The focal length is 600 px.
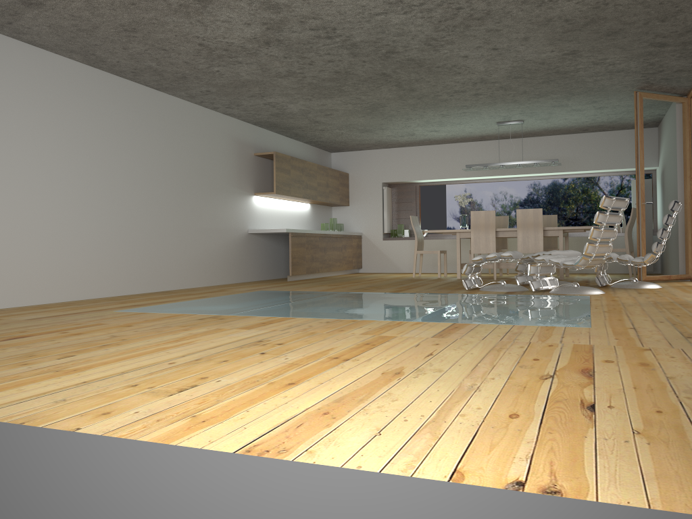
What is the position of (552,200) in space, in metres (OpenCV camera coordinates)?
(3.81, -0.76, 11.06)

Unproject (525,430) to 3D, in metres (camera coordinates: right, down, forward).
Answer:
(0.48, 0.51, 1.60)

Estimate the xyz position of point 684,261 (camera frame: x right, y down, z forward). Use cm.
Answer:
(442, 26, 783)

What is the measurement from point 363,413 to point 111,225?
5.48 m

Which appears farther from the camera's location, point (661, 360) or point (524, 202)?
point (524, 202)

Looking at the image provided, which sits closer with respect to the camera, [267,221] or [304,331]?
[304,331]

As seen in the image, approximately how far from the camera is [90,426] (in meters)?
1.70

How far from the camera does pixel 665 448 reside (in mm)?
1447

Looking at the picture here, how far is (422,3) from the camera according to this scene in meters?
4.80

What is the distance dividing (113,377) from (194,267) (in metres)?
5.69

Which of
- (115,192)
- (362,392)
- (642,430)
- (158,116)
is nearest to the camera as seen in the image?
(642,430)

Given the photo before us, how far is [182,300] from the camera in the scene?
5940 mm

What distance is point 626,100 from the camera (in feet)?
26.7

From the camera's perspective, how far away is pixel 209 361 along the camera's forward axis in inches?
104

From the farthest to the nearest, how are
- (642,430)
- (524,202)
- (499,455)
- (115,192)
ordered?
(524,202) > (115,192) > (642,430) > (499,455)

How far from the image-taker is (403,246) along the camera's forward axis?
1168 cm

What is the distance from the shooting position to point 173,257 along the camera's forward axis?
7523 mm

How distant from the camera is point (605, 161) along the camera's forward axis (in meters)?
10.3

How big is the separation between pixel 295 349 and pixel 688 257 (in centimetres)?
682

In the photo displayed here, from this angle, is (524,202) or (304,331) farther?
(524,202)

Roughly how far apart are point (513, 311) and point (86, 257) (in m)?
4.32

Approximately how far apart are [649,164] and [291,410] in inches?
283

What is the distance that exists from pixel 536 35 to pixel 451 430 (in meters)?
4.87
